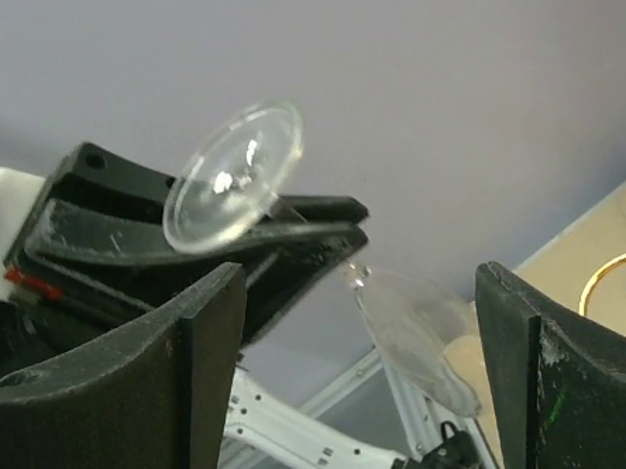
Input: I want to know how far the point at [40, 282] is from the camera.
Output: 210 millimeters
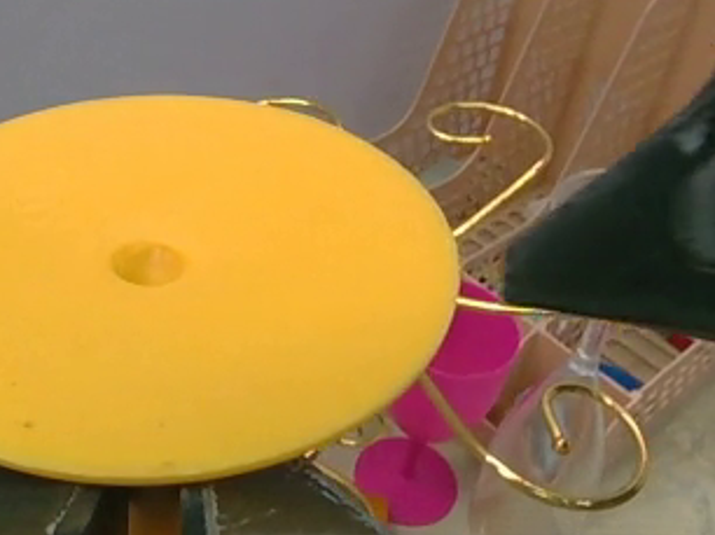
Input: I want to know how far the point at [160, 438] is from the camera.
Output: 87 millimeters
